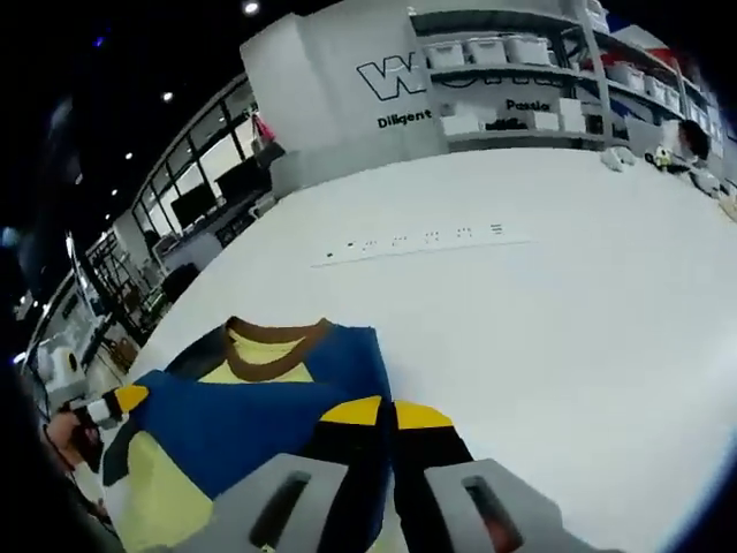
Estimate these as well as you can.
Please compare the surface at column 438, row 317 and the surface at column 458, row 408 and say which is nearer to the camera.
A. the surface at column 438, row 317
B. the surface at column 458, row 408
B
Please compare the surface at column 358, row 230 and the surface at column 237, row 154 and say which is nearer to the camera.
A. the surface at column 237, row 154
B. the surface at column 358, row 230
B
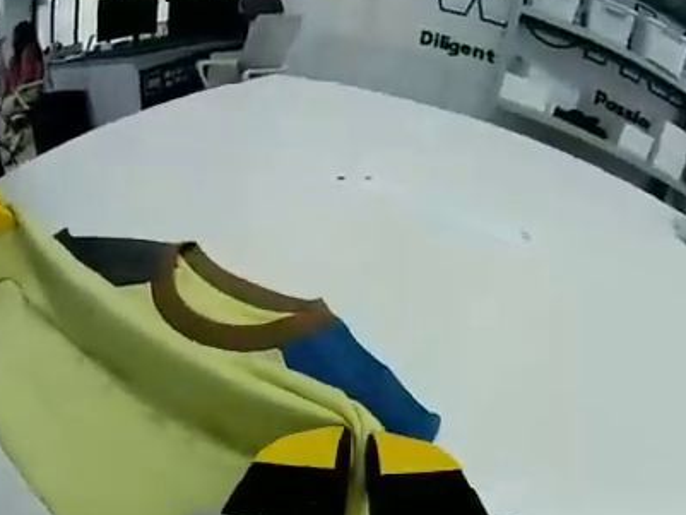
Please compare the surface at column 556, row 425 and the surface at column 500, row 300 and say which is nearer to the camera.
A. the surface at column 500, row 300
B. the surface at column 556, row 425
B
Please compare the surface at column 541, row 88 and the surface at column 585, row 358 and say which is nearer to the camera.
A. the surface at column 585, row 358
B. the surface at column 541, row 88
A
